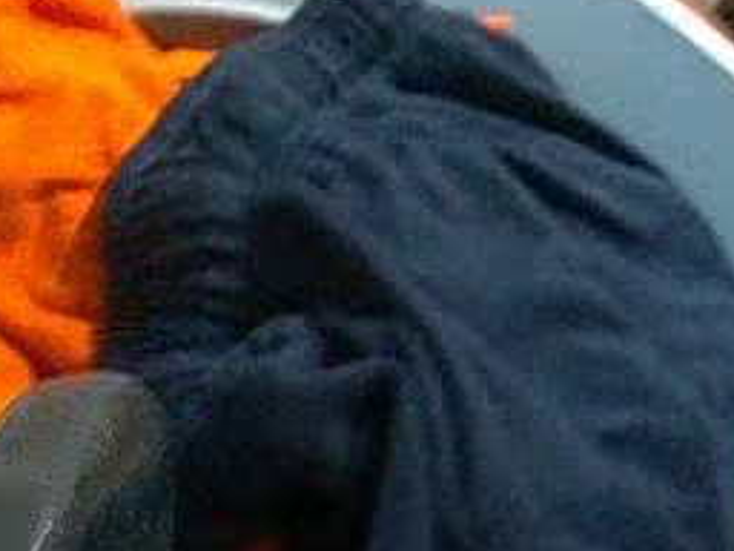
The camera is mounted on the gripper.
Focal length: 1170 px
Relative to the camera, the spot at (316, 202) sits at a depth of 27 centimeters.
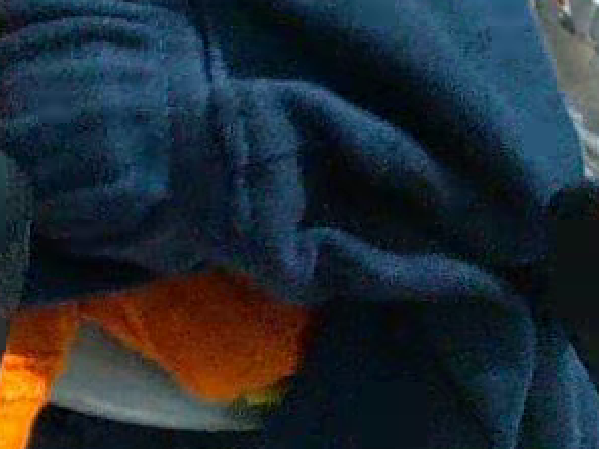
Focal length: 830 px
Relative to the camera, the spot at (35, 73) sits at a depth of 11 centimeters.
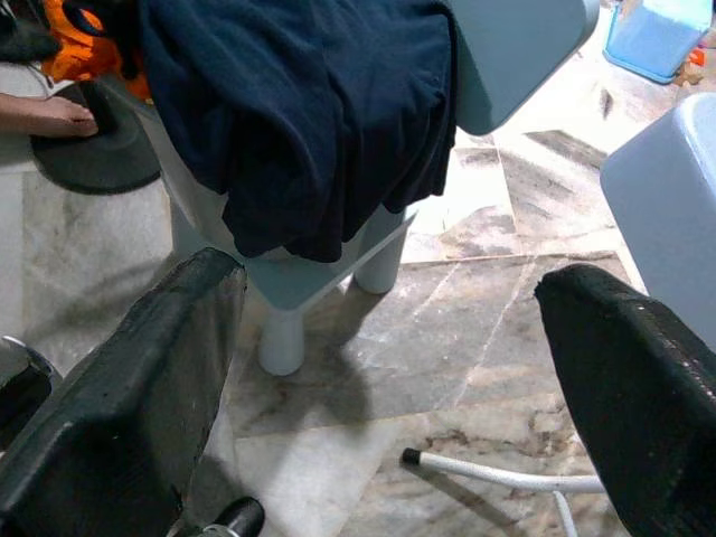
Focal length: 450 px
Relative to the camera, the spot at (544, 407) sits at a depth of 89 centimeters.
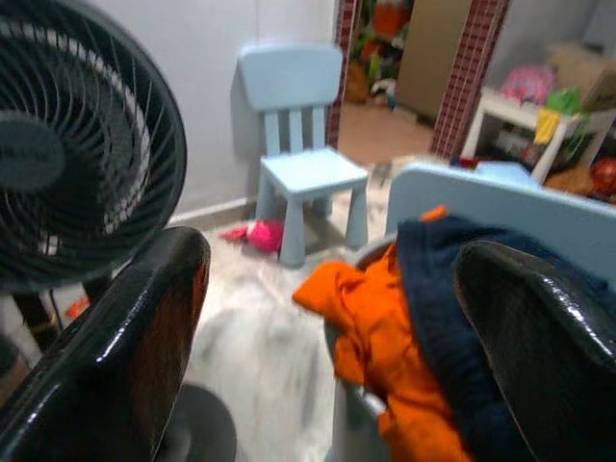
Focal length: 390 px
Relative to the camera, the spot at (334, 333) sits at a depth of 35 centimeters.
